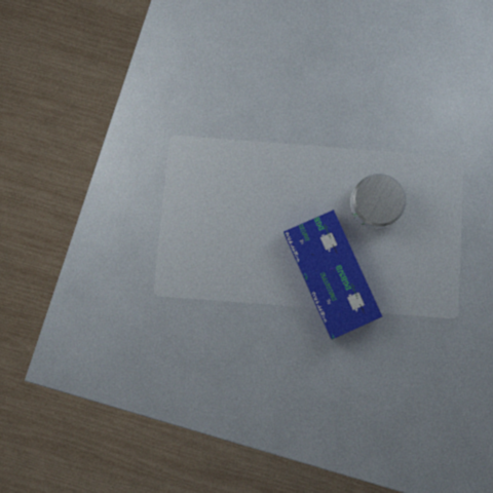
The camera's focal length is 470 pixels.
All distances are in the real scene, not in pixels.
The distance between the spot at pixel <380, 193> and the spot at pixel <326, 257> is 5.2 in.
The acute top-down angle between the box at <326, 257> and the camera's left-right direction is 67 degrees.
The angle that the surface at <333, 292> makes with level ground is 0 degrees.
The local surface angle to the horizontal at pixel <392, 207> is 0 degrees.
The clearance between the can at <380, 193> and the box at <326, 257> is 1.1 in.
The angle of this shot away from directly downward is 7 degrees.
